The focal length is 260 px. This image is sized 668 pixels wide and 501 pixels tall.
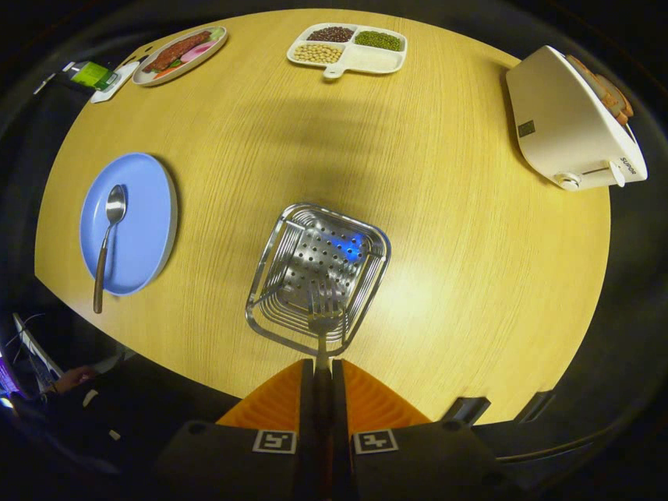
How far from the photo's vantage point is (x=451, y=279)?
9.61 inches

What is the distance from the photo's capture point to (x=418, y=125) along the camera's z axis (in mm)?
246

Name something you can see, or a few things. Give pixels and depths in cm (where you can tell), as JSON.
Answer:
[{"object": "silver metal fork", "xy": [323, 317]}, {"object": "pale wooden table", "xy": [460, 270], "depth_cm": 24.3}, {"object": "dark-handled steel spoon", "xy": [107, 243], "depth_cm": 27.2}, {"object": "square wire cutlery holder", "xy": [319, 274]}]

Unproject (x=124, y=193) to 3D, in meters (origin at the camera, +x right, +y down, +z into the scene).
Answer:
(-0.300, -0.101, 0.268)

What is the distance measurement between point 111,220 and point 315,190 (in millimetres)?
304

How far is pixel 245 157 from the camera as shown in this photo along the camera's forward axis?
27.0 centimetres

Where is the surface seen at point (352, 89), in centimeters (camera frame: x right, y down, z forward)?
(2.5, -22.7, 25.3)

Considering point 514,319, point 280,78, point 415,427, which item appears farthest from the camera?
point 280,78

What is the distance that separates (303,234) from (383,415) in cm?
20.5

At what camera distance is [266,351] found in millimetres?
268

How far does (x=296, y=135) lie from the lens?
0.861 feet

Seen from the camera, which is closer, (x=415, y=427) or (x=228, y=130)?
(x=415, y=427)

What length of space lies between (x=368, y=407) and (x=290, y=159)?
0.877ft

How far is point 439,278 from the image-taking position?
0.246m

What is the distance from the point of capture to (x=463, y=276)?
243mm

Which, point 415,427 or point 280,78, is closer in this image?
point 415,427

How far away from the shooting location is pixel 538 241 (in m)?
0.232

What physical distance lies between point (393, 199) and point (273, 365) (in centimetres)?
25.2
